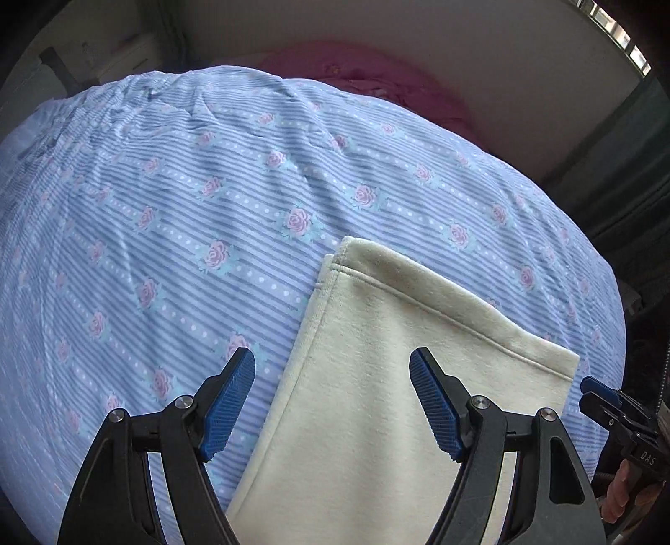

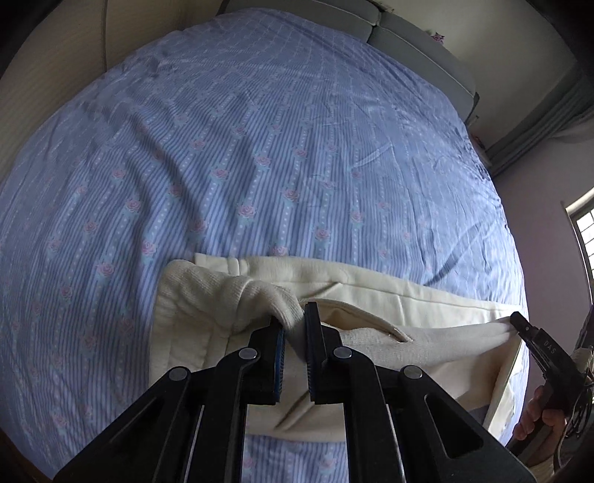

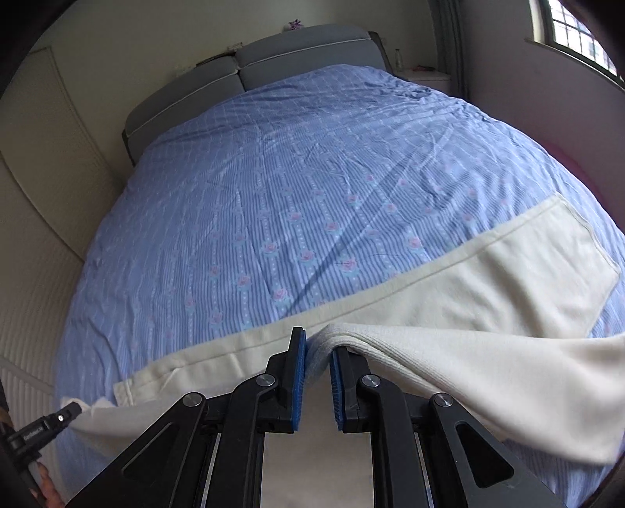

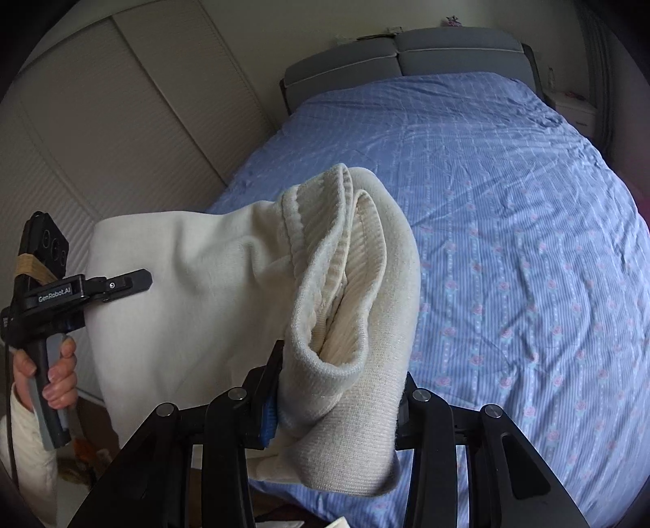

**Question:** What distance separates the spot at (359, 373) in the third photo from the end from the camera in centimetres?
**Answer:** about 6.1cm

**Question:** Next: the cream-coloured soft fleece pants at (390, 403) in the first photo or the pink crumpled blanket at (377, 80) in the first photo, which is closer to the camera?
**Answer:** the cream-coloured soft fleece pants

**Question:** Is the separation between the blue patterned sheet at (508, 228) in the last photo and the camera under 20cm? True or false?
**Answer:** false

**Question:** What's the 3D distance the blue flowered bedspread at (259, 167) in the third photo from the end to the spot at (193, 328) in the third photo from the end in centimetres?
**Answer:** about 24.4cm

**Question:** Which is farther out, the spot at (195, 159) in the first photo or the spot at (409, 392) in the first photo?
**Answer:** the spot at (195, 159) in the first photo

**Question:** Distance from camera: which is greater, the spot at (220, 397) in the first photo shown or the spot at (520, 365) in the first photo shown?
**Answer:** the spot at (520, 365) in the first photo shown

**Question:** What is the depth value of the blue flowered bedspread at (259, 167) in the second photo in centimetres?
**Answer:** about 30.6cm

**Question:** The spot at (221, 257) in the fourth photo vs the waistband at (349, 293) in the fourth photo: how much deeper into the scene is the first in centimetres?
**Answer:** about 7.4cm

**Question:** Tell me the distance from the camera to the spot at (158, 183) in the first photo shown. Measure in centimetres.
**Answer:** about 19.3cm

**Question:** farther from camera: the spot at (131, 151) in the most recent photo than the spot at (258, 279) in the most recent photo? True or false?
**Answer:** true

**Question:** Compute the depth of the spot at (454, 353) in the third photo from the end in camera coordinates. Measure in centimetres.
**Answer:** about 15.2cm

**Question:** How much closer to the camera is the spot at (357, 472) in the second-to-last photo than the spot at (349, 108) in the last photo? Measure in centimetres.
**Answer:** 95.3cm

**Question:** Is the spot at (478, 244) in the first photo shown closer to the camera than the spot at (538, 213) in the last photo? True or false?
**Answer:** true

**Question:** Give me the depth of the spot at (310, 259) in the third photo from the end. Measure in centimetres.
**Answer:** about 26.7cm

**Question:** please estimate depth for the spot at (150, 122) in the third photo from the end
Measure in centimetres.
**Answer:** about 27.7cm

